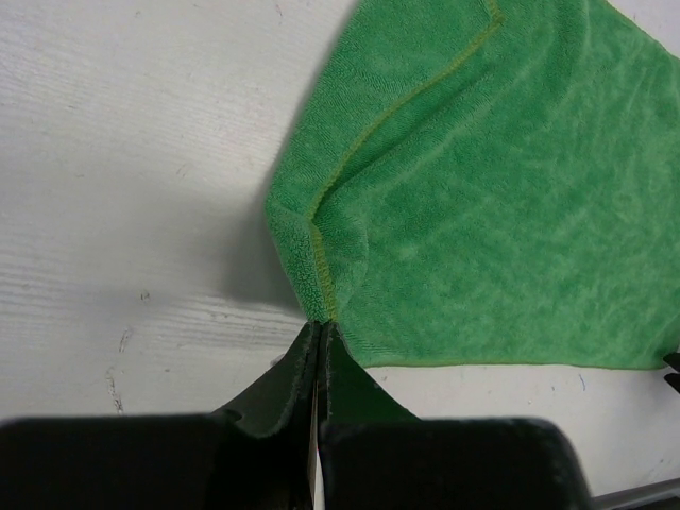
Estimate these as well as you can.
Is pixel (x=630, y=442) nearer to the camera than pixel (x=397, y=135), or the other way round?
(A) pixel (x=397, y=135)
(B) pixel (x=630, y=442)
=> A
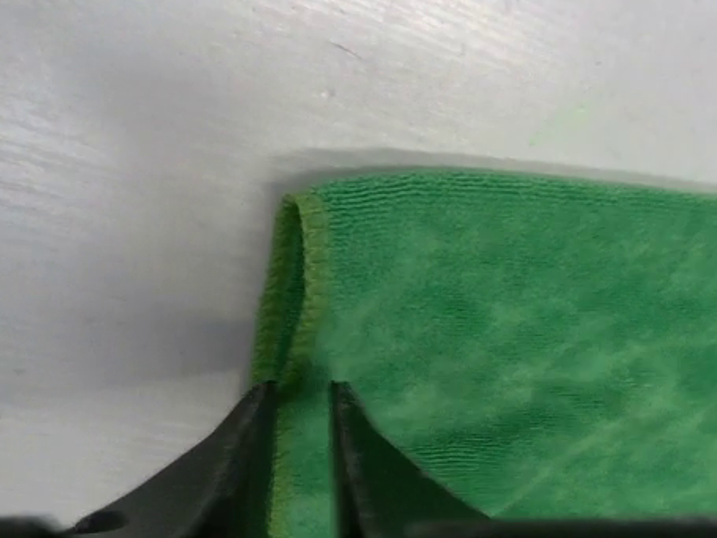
Is pixel (x=695, y=292) nearer to the camera than pixel (x=273, y=166), or the other way round?
(A) pixel (x=273, y=166)
(B) pixel (x=695, y=292)
=> A
